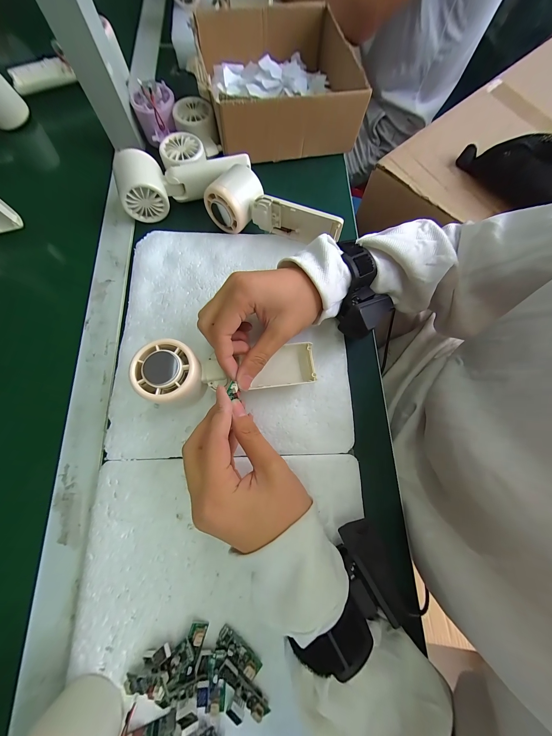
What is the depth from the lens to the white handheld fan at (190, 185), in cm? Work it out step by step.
Edges: (113, 160), (250, 165)
True span across the line of sight ≈ 17.6 cm
Span in the image = √((250 - 113)² + (165 - 160)²) = 137 px
Focal length ≈ 250 px
Distance = focal length × true span / span in the image = 250 × 17.6 / 137 = 32.1 cm
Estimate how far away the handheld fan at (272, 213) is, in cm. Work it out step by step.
Edges: (219, 175), (338, 240)
True span across the line of sight ≈ 16.1 cm
Span in the image = √((338 - 219)² + (240 - 175)²) = 136 px
Distance = focal length × true span / span in the image = 250 × 16.1 / 136 = 29.6 cm
